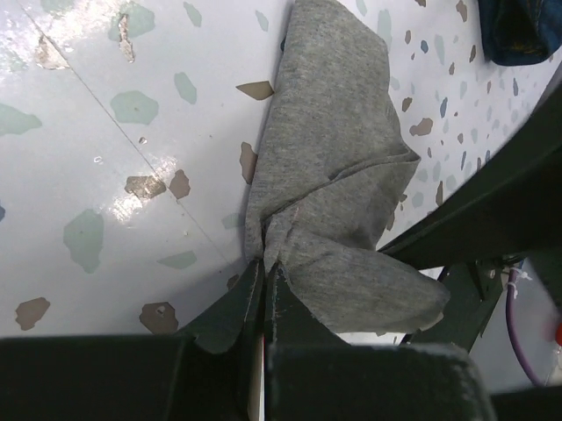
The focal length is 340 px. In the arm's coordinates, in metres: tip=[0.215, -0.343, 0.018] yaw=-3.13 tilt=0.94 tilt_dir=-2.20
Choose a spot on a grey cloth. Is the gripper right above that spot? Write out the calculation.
Grey cloth: at (336, 166)
Spot straight below the gripper: (255, 264)
Offset right in the image: about 0.046 m
Offset up in the image: about 0.044 m
Image right, in the arm's axes = (cos(yaw), sin(yaw)) = (cos(-3.13), sin(-3.13)) = (-1.000, -0.012)
Image up, in the arm's axes = (-sin(yaw), cos(yaw)) = (0.012, -1.000)
Move = offset right * image right + offset up * image up = 0.046 * (-1.000, -0.012) + 0.044 * (0.012, -1.000) = (-0.045, -0.045) m
New position = tip + move = (0.215, -0.343) + (-0.045, -0.045) = (0.170, -0.388) m
Length of the move = sqrt((-0.045)^2 + (-0.045)^2) = 0.064 m
Lined up (within 0.02 m)? 0.064 >= 0.02, so no
